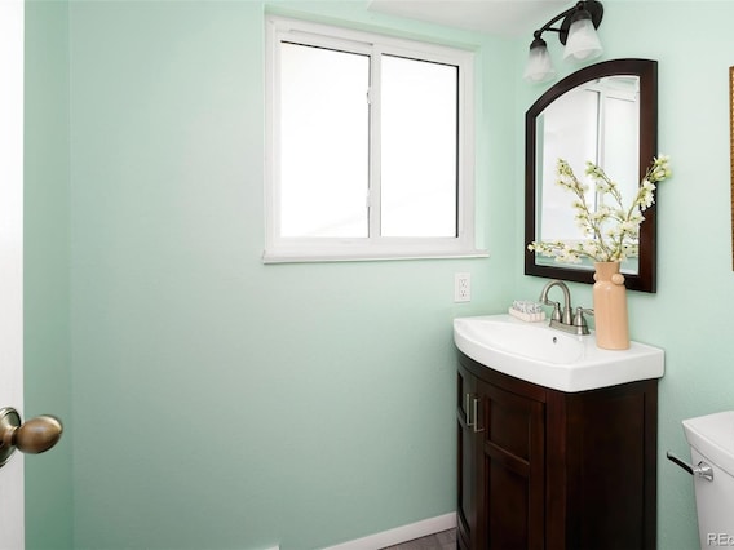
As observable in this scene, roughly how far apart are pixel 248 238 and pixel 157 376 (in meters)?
0.56

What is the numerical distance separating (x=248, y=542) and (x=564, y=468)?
45.5 inches

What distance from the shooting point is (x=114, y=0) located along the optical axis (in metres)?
1.32

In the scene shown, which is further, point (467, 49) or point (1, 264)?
point (467, 49)

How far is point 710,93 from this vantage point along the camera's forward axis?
1120 millimetres

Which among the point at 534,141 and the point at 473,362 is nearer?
the point at 473,362

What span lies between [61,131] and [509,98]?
1703mm

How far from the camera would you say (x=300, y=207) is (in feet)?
5.49

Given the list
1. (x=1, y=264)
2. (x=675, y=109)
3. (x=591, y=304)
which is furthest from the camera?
(x=591, y=304)

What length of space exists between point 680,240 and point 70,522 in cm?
207

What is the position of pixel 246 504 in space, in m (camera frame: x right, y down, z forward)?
(-0.44, 0.84, 1.54)

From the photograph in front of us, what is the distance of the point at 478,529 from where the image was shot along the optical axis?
4.68ft

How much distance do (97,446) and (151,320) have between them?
43cm

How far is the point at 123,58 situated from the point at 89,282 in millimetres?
716

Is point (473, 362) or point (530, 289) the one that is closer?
point (473, 362)

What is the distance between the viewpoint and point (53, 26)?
1.19 meters

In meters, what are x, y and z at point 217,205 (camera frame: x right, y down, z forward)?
(-0.51, -0.24, 1.45)

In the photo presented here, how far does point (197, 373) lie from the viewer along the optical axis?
4.79ft

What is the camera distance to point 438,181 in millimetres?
1887

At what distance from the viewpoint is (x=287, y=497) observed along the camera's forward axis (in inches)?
62.6

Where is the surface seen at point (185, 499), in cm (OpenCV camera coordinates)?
(-63, 78, 147)

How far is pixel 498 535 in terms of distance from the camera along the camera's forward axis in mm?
1339

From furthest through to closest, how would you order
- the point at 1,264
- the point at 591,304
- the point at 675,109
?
1. the point at 591,304
2. the point at 675,109
3. the point at 1,264
